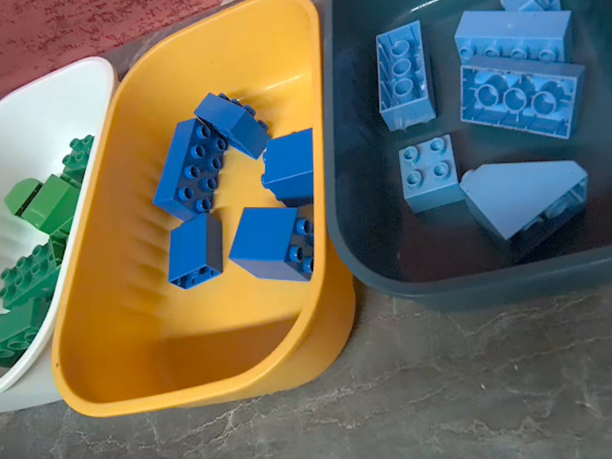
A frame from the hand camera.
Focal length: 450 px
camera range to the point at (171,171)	13.4 in
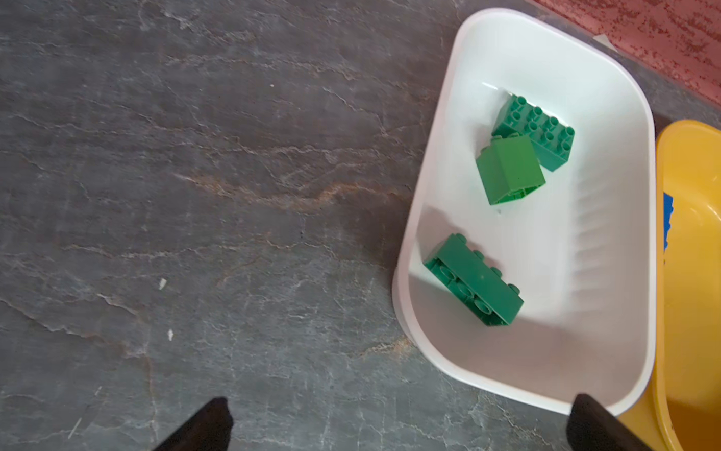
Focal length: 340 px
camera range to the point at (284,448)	8.3 in
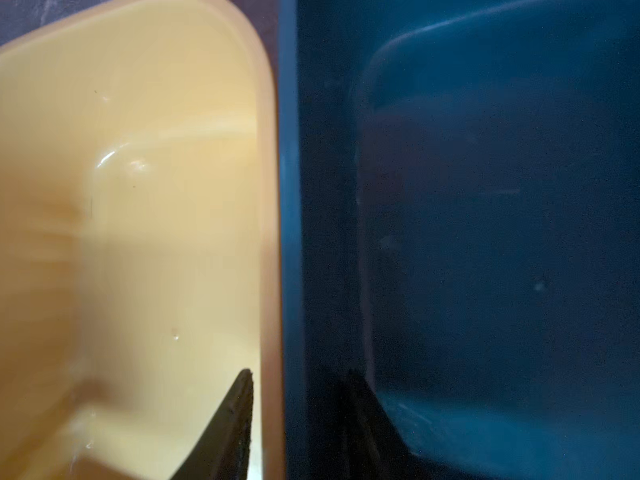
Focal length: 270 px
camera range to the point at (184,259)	5.6 in
